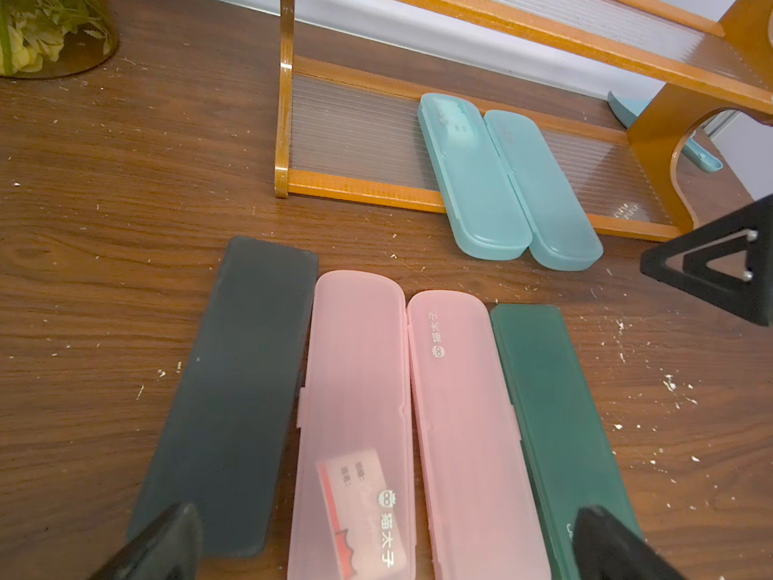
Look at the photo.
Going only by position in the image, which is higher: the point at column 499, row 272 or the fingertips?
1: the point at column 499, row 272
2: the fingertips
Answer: 1
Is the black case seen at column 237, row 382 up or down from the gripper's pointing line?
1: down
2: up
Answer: 1
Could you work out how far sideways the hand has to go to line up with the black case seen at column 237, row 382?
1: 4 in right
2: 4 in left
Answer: 2
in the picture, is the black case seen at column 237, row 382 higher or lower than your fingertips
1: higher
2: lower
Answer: 1
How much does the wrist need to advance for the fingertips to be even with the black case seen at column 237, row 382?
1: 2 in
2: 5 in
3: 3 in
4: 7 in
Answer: 2
